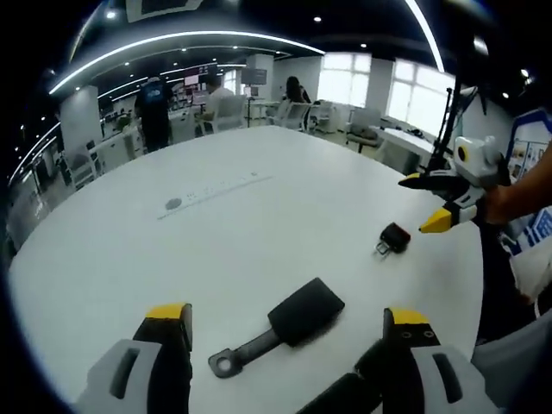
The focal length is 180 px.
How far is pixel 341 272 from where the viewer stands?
0.244m

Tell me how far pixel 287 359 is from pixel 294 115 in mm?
3143

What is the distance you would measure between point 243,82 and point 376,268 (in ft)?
13.022

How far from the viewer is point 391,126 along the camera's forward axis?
327.7cm

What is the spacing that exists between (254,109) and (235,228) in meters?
4.280

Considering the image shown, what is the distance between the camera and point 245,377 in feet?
0.436

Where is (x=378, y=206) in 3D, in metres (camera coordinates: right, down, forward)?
(0.213, -0.040, 0.380)

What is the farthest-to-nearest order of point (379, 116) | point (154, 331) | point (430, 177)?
point (379, 116) → point (430, 177) → point (154, 331)

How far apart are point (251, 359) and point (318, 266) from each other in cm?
15.2

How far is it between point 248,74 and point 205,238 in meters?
4.002

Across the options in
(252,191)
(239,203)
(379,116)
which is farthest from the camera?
(379,116)

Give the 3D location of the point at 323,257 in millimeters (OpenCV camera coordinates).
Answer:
(57, 49, 263)

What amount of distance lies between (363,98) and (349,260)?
5308 millimetres

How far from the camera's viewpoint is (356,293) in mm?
217

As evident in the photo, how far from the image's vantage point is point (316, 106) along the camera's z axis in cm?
390.3

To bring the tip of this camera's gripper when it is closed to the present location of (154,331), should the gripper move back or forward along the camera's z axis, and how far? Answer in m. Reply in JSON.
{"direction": "back", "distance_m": 0.056}

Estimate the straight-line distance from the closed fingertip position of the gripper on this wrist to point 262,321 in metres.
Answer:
0.092

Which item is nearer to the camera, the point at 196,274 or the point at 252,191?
the point at 196,274

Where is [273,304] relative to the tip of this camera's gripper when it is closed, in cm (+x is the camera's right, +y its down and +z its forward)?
(-1.7, 3.7, 8.8)

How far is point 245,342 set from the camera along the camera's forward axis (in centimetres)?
16.3

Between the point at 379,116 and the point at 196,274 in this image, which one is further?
the point at 379,116

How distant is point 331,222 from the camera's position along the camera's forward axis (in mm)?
327

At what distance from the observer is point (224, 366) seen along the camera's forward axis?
0.445ft

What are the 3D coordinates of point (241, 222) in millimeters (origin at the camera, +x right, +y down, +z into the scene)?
(-77, -3, 313)

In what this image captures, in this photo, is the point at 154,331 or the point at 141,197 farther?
the point at 141,197

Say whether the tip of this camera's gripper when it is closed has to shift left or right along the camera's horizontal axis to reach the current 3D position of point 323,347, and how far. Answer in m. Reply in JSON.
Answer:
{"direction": "right", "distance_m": 0.039}

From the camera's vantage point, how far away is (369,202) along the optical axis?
39.2 cm
